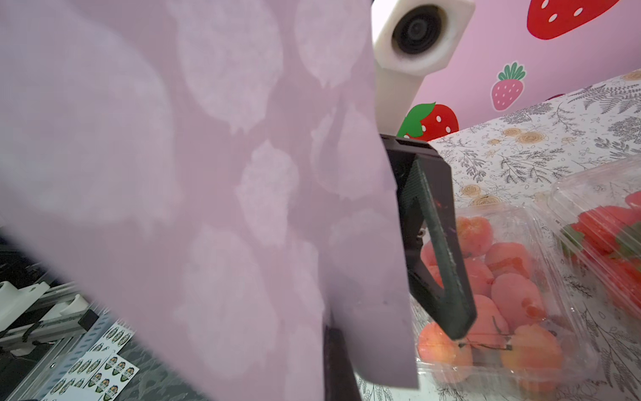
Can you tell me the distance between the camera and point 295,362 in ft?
0.21

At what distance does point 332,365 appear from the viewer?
78 mm

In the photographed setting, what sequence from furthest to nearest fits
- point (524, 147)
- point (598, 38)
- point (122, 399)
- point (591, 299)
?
point (598, 38)
point (524, 147)
point (122, 399)
point (591, 299)

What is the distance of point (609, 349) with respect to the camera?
0.24m

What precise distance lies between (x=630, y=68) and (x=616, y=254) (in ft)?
2.00

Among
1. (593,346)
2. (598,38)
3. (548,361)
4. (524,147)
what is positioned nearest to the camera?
(548,361)

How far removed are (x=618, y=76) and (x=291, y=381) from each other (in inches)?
31.83

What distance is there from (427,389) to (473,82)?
23.66 inches

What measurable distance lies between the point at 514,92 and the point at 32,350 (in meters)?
1.19

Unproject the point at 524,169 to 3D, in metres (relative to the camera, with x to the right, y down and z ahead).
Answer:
(0.323, -0.047, 0.451)

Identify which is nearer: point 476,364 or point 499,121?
point 476,364

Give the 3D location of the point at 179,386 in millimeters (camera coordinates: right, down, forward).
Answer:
(-184, 225, 384)

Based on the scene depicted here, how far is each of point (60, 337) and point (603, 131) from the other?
106.1 centimetres

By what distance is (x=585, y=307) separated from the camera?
27.5cm

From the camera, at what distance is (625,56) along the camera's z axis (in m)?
0.58

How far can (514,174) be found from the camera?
0.45 metres

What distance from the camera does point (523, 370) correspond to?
22.0 centimetres

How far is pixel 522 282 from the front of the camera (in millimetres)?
267

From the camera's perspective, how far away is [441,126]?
0.69 meters

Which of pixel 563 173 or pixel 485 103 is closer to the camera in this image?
pixel 563 173

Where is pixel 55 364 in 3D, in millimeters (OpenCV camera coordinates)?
(-485, 278, 536)

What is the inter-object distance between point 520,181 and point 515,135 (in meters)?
0.14

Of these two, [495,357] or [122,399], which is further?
[122,399]
